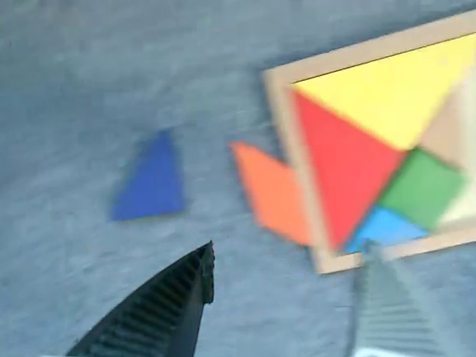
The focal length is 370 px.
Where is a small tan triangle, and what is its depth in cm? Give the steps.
Location: (440, 139)
Endpoints: (425, 130), (461, 127)
Apparent span = √((461 - 425)² + (130 - 127)²) = 36 px
True span ≈ 1.8 cm
Distance = focal length · true span / apparent span = 370 · 1.8 / 36 = 18.5 cm
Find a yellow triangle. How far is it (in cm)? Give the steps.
Location: (391, 95)
Endpoints: (392, 56), (416, 144)
Apparent span = √((416 - 392)² + (144 - 56)²) = 91 px
True span ≈ 4.6 cm
Distance = focal length · true span / apparent span = 370 · 4.6 / 91 = 18.7 cm
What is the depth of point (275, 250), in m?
0.22
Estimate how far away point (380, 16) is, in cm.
17.9
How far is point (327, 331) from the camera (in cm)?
24.0
